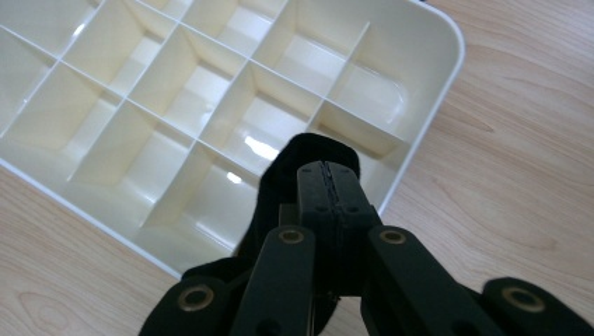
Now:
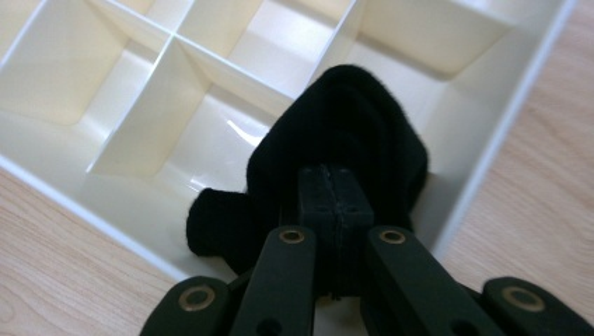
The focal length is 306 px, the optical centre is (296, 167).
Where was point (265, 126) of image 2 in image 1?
[255, 188]
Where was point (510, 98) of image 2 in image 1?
[385, 196]
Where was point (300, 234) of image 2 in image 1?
on the gripper
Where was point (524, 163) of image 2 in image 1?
[430, 216]
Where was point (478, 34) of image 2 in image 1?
[388, 141]
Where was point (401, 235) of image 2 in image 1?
on the gripper
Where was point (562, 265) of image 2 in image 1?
hidden
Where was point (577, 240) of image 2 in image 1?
[462, 269]
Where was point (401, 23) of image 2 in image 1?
[345, 126]
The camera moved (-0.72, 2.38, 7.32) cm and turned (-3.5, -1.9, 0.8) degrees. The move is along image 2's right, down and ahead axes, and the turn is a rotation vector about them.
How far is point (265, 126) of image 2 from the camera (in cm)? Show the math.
Match in image 1: (255, 188)
Lens distortion: small
Corrected for the turn = (255, 188) rotated by (3.5, 1.9, -0.8) degrees = (266, 170)
Shift in y = 170 - 126 = 44 px
Pixels from centre = 170 - 167 = 3 px
Depth = (focal length * move down - pixels from centre * move ahead) / shift = (306 * 2.38 - 3 * 7.32) / 44 = (728.28 - 21.96) / 44 = 706.32 / 44 = 16.1 cm
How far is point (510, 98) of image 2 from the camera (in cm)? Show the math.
Match in image 1: (385, 196)
Lens distortion: small
Corrected for the turn = (385, 196) rotated by (3.5, 1.9, -0.8) degrees = (396, 176)
Shift in x = 396 - 510 = -114 px
Pixels from centre = 396 - 296 = 100 px
Depth = (focal length * move right - pixels from centre * move ahead) / shift = (306 * (-0.72) - 100 * 7.32) / (-114) = (-220.32 - 732) / (-114) = -952.32 / (-114) = 8.4 cm
